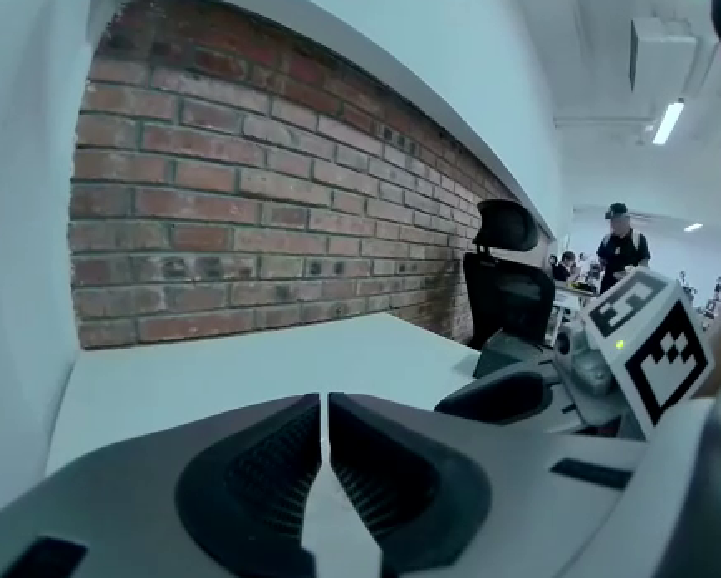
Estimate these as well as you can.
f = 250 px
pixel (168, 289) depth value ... 15 in
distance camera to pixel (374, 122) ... 25 in
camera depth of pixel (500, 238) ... 35 in
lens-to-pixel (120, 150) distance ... 10 in
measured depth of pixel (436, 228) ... 39 in
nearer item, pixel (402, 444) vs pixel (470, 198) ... pixel (402, 444)
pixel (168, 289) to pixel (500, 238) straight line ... 40 in
